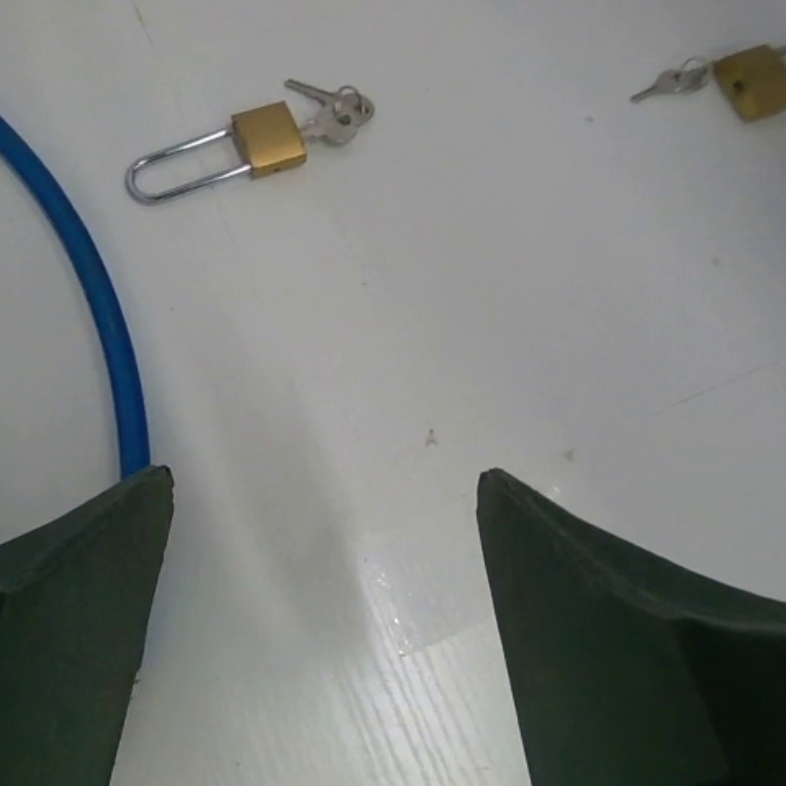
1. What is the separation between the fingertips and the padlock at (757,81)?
33.8 cm, roughly.
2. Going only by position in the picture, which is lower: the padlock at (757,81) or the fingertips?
The fingertips are lower in the picture.
